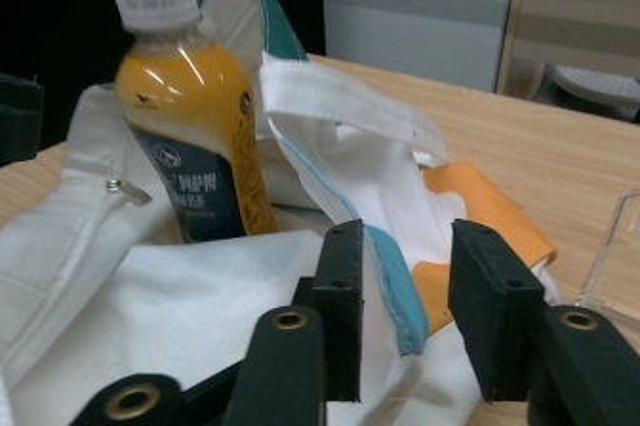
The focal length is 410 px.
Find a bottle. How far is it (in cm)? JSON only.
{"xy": [193, 122], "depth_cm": 17.9}
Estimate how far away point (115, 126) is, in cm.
26.4
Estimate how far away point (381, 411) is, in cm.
13.1
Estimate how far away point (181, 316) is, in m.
0.20
